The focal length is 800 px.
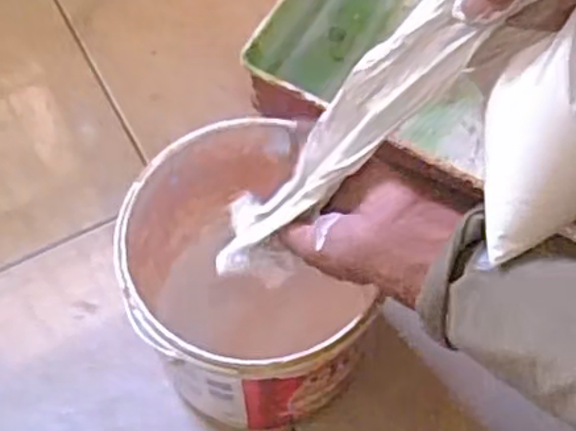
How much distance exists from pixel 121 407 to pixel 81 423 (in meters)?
0.034

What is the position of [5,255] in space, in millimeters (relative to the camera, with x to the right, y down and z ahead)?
(-253, 35, 723)

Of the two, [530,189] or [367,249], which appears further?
[367,249]

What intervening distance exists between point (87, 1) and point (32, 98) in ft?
0.465

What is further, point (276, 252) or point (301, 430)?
point (301, 430)

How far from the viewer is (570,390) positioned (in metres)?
0.351

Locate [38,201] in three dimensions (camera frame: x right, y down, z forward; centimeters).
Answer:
(-23.3, -1.4, 75.3)

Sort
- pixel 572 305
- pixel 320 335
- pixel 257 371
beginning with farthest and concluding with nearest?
pixel 320 335 > pixel 257 371 > pixel 572 305

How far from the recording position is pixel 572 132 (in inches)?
14.51

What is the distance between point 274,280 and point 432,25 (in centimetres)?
22.9

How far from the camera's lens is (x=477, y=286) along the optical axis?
390 millimetres

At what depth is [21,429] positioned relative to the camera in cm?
64.7

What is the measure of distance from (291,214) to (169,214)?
5.58 inches

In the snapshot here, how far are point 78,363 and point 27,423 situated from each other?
6.1 cm

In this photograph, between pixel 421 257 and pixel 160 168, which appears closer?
pixel 421 257

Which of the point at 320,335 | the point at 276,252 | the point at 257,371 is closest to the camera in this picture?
the point at 257,371

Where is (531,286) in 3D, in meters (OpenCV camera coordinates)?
(0.117, 0.034, 0.377)

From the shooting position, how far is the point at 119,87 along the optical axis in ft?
2.667

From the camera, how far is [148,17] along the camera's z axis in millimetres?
847

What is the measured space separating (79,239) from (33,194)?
7.6 centimetres

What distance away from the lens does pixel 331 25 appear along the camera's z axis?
83.6 cm

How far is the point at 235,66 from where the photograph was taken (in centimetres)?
81.1

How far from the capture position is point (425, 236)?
425 millimetres
